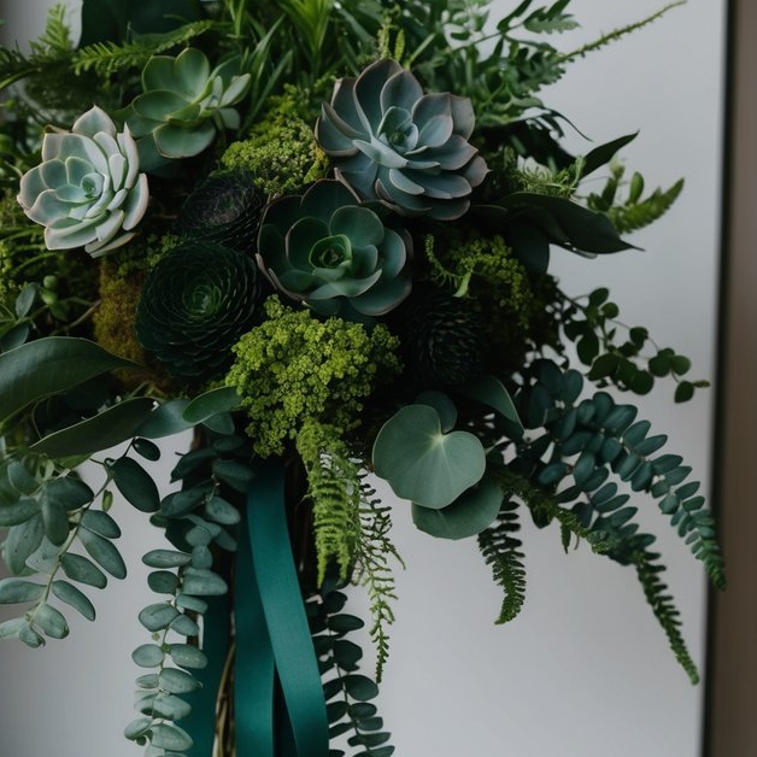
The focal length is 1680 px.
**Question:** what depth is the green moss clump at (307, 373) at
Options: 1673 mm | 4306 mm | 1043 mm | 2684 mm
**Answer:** 1043 mm

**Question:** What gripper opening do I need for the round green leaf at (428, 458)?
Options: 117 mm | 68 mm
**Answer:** 68 mm

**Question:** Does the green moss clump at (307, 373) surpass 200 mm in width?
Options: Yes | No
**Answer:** No

